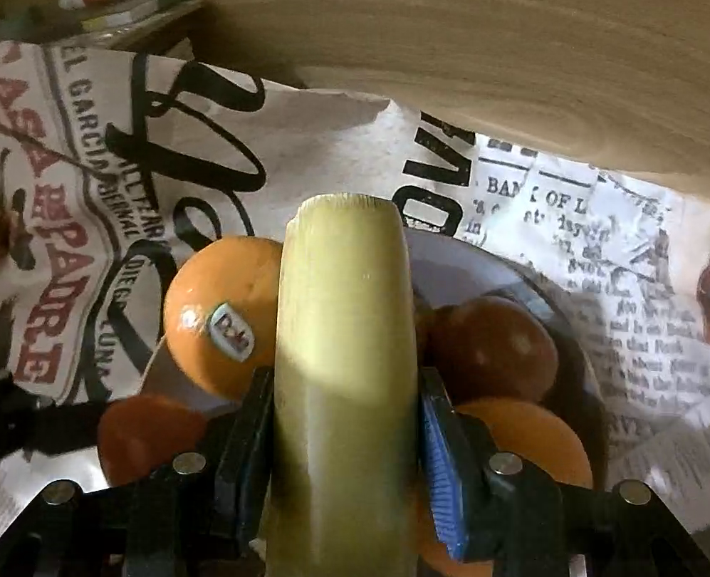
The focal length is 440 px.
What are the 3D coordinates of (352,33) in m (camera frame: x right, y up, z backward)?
(0.000, 0.143, -0.218)

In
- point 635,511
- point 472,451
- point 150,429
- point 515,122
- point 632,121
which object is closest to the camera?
point 635,511

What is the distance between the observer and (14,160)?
0.21m

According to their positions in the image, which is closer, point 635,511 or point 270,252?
point 635,511

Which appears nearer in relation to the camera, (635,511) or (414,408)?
(635,511)

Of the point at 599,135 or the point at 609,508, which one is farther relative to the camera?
the point at 599,135

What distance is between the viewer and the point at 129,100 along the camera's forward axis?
176 millimetres

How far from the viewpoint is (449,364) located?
0.501 ft

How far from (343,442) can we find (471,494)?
0.03 meters

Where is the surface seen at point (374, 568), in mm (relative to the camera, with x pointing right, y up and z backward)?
(5, -60, -81)

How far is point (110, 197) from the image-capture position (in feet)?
0.69

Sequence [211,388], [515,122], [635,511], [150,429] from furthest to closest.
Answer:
1. [515,122]
2. [211,388]
3. [150,429]
4. [635,511]

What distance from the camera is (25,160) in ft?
0.67

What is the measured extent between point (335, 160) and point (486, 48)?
4.01 inches

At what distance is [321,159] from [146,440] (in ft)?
0.54

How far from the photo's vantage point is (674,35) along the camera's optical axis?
0.14 m

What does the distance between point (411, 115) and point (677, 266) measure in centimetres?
18.4

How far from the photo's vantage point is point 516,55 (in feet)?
0.63

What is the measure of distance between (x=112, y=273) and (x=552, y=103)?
0.27 metres

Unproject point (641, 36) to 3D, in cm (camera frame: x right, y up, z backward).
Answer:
(14.0, 11.9, -15.2)

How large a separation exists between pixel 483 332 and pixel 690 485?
0.13m

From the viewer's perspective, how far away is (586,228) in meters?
0.23

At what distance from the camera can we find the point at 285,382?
0.10 m
